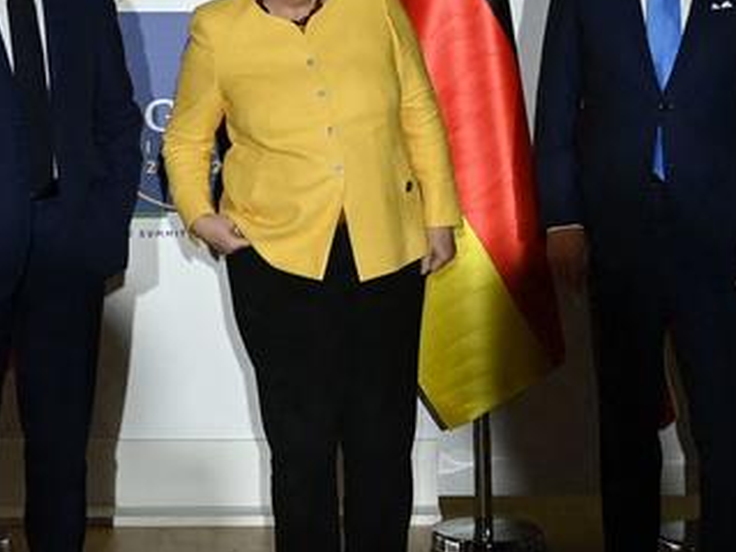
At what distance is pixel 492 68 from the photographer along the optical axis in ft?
16.1

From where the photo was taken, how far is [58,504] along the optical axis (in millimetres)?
3975

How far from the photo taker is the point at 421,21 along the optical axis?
492 cm

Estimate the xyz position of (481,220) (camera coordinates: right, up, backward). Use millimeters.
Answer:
(255, 125, -4935)

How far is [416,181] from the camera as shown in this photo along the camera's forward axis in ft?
13.5

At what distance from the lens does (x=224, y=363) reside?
532 centimetres

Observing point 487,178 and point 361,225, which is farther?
point 487,178

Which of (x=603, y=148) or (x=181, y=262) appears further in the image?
(x=181, y=262)

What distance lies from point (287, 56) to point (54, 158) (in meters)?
0.47

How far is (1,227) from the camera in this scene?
3.86 meters

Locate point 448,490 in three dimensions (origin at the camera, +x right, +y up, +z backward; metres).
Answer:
(0.20, -0.54, -5.51)

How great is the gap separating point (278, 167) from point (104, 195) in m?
0.32

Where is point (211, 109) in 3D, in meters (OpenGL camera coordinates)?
(-0.29, 0.31, -4.07)

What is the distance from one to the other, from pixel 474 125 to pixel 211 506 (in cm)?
120

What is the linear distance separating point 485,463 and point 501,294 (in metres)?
0.46

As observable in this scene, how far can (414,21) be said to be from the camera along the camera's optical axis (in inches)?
194

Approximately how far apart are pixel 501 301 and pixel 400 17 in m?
1.07

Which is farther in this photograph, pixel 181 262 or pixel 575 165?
pixel 181 262

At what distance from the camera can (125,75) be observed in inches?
160

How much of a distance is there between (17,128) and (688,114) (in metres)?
1.22

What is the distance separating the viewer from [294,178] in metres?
3.97
